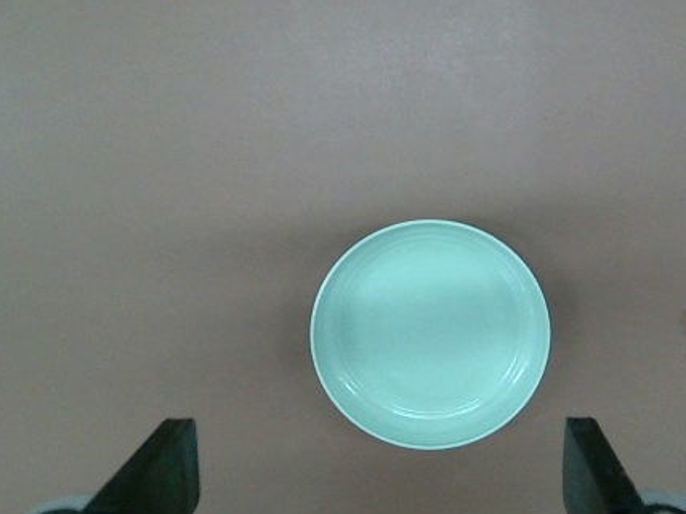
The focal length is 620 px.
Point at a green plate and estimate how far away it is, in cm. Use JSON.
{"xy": [428, 327], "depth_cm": 53.0}
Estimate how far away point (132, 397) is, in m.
0.542
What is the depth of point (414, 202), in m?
0.522
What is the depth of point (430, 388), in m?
0.536
